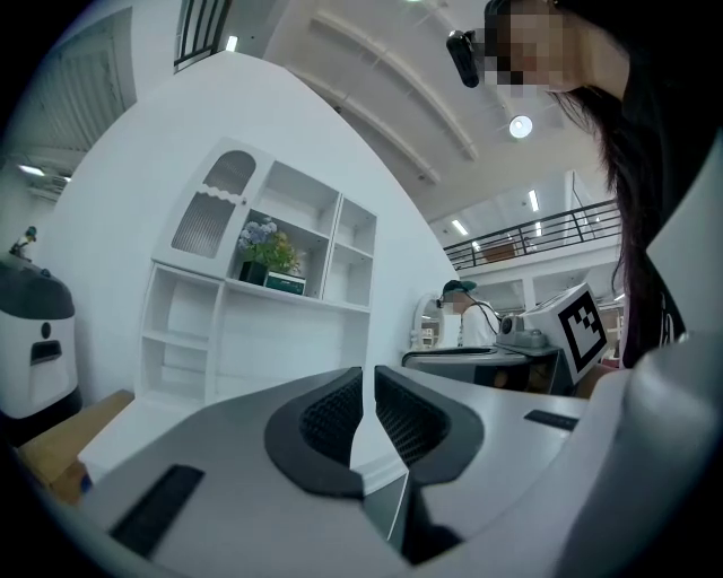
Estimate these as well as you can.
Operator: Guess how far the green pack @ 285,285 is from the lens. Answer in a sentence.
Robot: I'd estimate 69 cm.
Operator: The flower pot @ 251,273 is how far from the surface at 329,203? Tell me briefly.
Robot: Straight line: 64 cm.
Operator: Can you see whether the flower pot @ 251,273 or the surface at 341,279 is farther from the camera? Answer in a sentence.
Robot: The surface at 341,279 lies farther out.
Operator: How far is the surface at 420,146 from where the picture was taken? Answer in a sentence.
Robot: It's 420 cm away.
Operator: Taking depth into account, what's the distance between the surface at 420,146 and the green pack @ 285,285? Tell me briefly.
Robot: About 590 cm.
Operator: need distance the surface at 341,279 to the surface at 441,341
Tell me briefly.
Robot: 133 cm
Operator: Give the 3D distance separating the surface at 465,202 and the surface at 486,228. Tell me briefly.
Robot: Straight line: 112 cm.
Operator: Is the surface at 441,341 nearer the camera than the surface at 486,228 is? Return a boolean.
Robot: True
